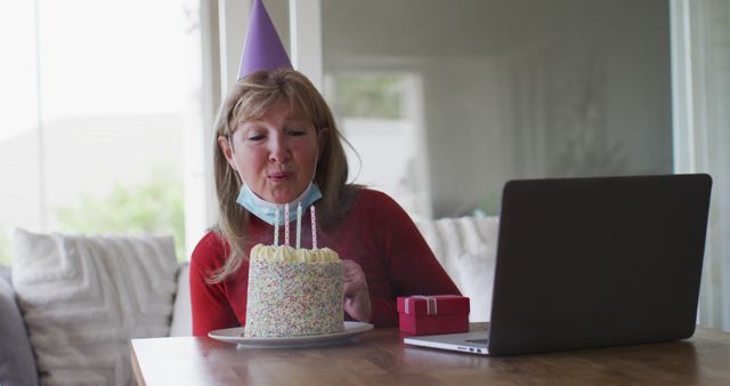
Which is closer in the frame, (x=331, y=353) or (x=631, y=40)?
(x=331, y=353)

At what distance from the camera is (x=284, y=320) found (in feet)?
4.39

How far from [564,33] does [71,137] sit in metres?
2.40

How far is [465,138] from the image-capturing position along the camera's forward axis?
3.41 metres

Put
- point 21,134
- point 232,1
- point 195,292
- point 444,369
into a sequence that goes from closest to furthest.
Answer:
point 444,369 < point 195,292 < point 232,1 < point 21,134

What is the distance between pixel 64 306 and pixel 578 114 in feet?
6.21

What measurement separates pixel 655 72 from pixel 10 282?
2.31 meters

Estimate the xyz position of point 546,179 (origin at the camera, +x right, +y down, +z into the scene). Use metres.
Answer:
(0.21, -0.02, 1.16)

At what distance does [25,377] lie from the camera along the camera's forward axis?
2533 millimetres

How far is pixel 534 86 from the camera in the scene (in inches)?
138

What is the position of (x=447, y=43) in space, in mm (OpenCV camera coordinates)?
(280, -504, 3389)

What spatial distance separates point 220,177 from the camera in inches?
72.2

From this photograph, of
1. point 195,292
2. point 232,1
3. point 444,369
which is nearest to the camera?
point 444,369

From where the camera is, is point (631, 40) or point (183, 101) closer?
point (631, 40)

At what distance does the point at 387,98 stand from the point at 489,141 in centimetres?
40

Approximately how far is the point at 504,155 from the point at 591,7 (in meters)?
0.62

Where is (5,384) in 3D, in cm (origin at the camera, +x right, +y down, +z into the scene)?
(-89, 47, 247)

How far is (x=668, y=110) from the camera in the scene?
3652mm

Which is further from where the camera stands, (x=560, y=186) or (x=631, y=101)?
(x=631, y=101)

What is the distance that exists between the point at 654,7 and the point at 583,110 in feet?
1.50

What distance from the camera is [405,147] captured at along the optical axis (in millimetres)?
3371

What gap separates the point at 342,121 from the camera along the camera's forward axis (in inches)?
130

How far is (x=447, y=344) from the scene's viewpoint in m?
1.26
